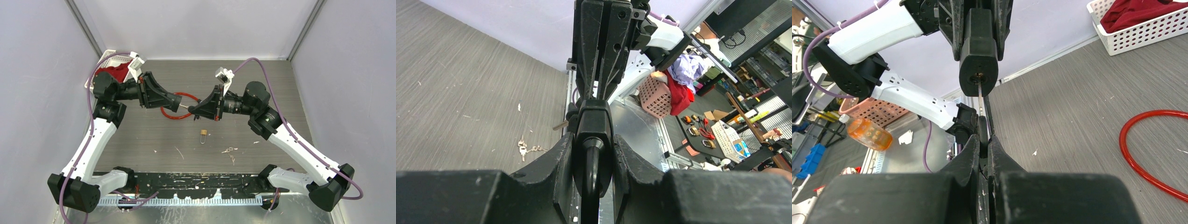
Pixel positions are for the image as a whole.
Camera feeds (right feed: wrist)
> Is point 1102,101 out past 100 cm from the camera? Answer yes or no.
no
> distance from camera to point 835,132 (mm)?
3039 mm
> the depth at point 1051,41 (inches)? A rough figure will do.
30 in
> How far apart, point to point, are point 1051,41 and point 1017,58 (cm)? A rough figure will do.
14 cm
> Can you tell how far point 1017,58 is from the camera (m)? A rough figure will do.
0.79 m
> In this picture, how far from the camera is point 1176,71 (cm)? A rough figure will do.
48 cm
